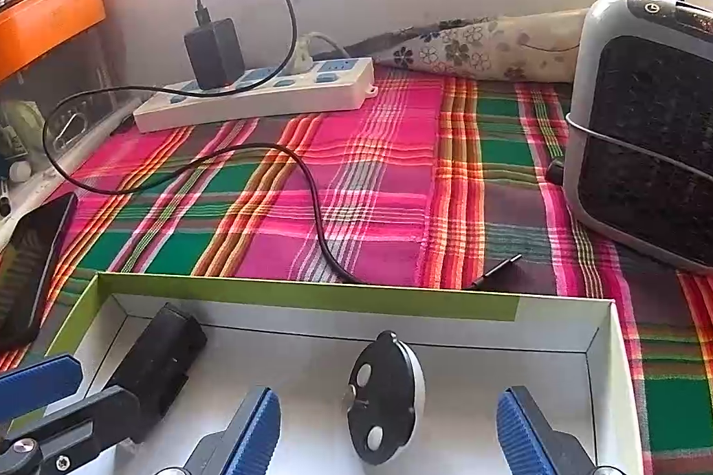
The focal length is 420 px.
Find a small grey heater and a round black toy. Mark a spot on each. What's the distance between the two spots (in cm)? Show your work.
Small grey heater: at (687, 106), depth: about 13.5 cm
Round black toy: at (386, 377), depth: about 14.1 cm
Difference in the image plane: about 16.9 cm
Depth difference = 14.1 - 13.5 = 0.6 cm
Distance = sqrt(difference in the image plane^2 + depth difference^2) = sqrt(16.9^2 + 0.6^2) = 16.9 cm
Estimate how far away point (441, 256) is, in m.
0.21
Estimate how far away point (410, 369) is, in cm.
13.2
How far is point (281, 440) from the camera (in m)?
0.15
